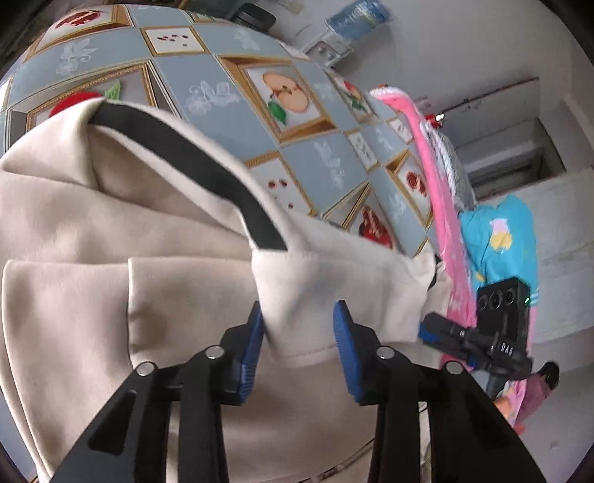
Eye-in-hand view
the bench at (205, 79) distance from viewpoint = 6.5 in
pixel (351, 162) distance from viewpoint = 11.2 in
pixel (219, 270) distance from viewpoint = 4.4 in
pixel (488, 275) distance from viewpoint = 27.3 in
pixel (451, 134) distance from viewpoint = 81.8 in
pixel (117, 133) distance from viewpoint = 3.3 in
